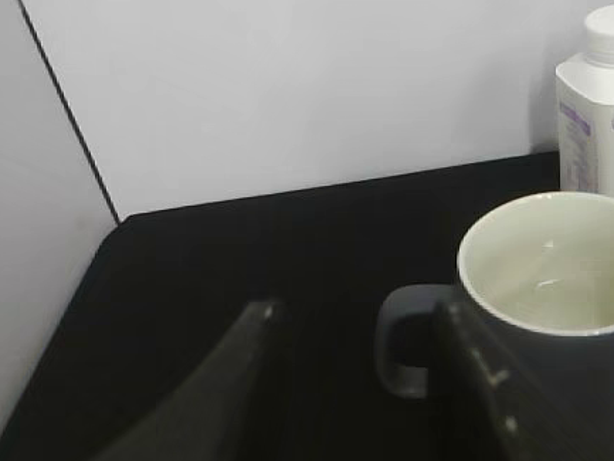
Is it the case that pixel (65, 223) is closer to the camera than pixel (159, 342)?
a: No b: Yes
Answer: a
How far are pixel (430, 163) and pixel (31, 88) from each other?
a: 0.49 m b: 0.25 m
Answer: b
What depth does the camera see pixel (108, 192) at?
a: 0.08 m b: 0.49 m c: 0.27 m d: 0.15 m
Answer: b
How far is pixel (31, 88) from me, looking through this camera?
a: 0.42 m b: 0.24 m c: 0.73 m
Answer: a
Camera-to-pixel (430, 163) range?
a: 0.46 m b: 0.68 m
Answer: a
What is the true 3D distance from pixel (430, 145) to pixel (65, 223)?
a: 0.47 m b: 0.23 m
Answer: b
